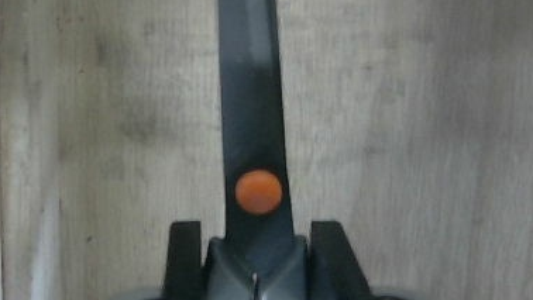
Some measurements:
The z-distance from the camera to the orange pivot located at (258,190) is 14 cm.
